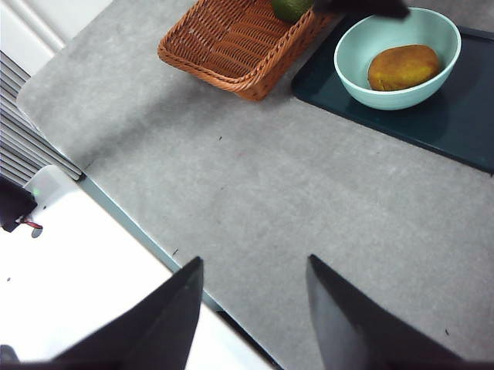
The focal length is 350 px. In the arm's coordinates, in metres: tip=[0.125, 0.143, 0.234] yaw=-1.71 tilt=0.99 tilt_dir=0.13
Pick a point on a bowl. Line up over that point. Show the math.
Bowl: pixel (376, 34)
Where the gripper would land: (348, 350)
Error right in the picture ≈ 0.083 m
Error up in the picture ≈ 0.318 m
Picture right, in the arm's axes = (cos(yaw), sin(yaw)) = (cos(-1.71), sin(-1.71)) = (-0.139, -0.990)
Picture up, in the arm's axes = (-sin(yaw), cos(yaw)) = (0.990, -0.139)
Move = error right × picture right + error up × picture up = 0.083 × (-0.139, -0.990) + 0.318 × (0.990, -0.139) = (0.303, -0.126) m
Target = tip + move = (0.125, 0.143) + (0.303, -0.126) = (0.428, 0.017) m
Distance to move = √(0.303² + (-0.126)²) = 0.328 m
Lined up before the move (within 0.02 m)? 0.328 ≥ 0.02, so no
